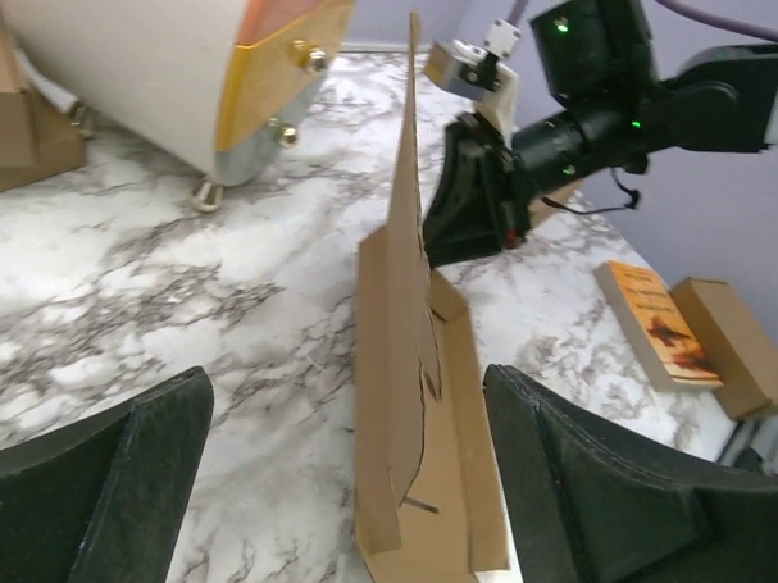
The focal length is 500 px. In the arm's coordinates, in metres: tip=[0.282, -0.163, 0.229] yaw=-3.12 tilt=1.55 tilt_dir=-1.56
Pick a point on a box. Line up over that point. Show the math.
Box: at (428, 486)
Going straight down, the gripper lands at: (224, 549)
Offset right in the image ≈ 0.141 m
Offset up in the image ≈ 0.056 m
Image right, in the arm's axes = (cos(yaw), sin(yaw)) = (cos(-3.12), sin(-3.12)) = (-1.000, -0.022)
Image up, in the arm's axes = (-sin(yaw), cos(yaw)) = (0.022, -1.000)
Move = offset right × image right + offset up × image up = 0.141 × (-1.000, -0.022) + 0.056 × (0.022, -1.000) = (-0.140, -0.059) m
New position = tip + move = (0.282, -0.163) + (-0.140, -0.059) = (0.142, -0.222) m
Length of the move = √((-0.140)² + (-0.059)²) = 0.152 m
Lined up before the move (within 0.02 m)? 0.152 ≥ 0.02, so no
